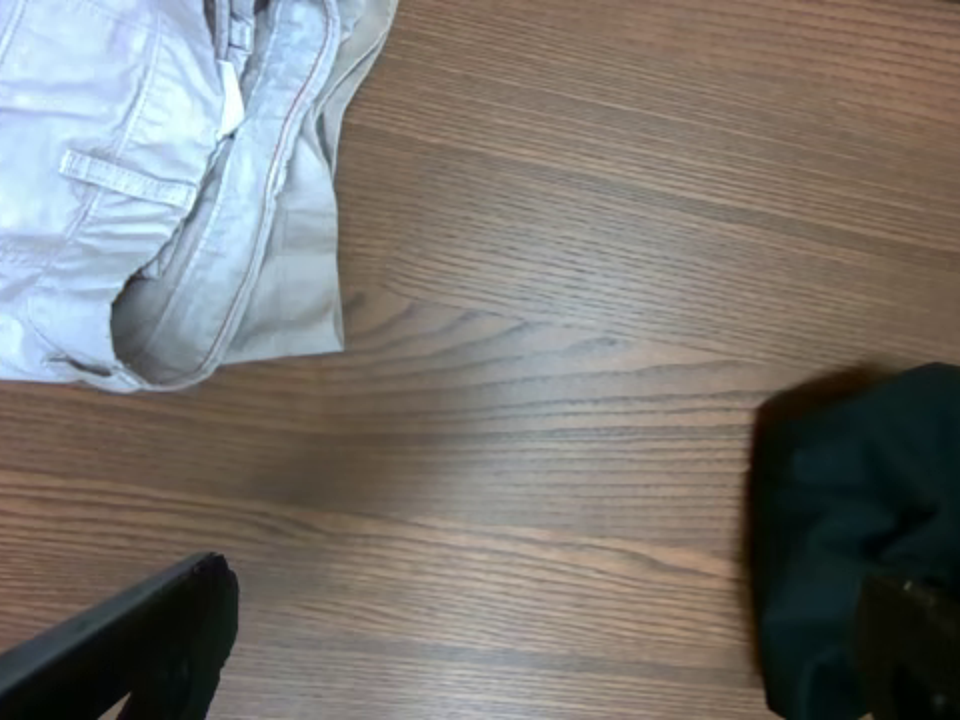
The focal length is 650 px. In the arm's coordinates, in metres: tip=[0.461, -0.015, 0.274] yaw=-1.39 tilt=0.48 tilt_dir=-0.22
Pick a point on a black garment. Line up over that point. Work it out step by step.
Black garment: pixel (947, 499)
Going straight down, the gripper lands at: (446, 412)
Error right in the image ≈ 0.273 m
Error up in the image ≈ -0.046 m
Image right, in the arm's axes = (cos(yaw), sin(yaw)) = (cos(-1.39), sin(-1.39)) = (0.180, -0.984)
Image up, in the arm's axes = (-sin(yaw), cos(yaw)) = (0.984, 0.180)
Move = error right × image right + error up × image up = 0.273 × (0.180, -0.984) + (-0.046) × (0.984, 0.180) = (0.004, -0.277) m
Goal = tip + move = (0.461, -0.015) + (0.004, -0.277) = (0.465, -0.292) m
Length of the move = √(0.004² + (-0.277)²) = 0.277 m
Lined up to begin with (within 0.02 m)? 0.277 ≥ 0.02, so no
